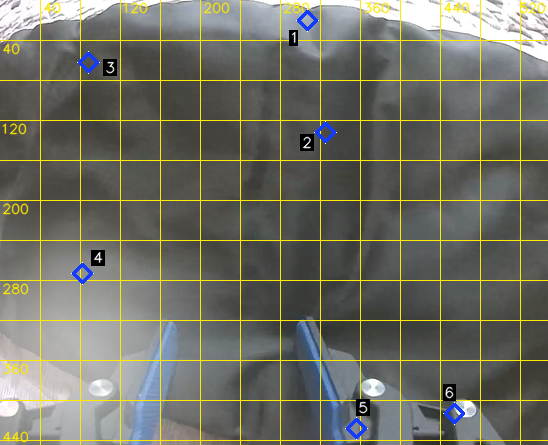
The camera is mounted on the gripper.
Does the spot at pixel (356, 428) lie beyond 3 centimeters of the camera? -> yes
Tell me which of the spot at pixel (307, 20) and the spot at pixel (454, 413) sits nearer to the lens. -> spot at pixel (454, 413)
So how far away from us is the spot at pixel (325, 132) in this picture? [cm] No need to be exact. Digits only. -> 13
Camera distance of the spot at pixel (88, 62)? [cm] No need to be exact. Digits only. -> 14
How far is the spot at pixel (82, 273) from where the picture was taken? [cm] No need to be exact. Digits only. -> 13
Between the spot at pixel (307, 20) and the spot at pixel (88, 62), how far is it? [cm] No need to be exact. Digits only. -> 12
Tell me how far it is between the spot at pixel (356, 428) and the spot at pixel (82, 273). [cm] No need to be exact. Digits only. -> 13
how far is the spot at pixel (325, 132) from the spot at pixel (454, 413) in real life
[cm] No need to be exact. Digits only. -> 11
